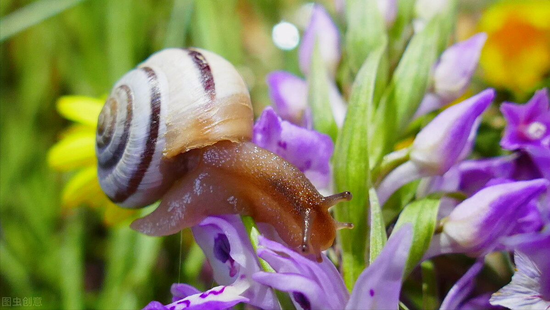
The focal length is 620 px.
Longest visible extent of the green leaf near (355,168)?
It's 2.2 centimetres long.
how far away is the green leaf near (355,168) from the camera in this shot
Estimated at 5.7 centimetres.
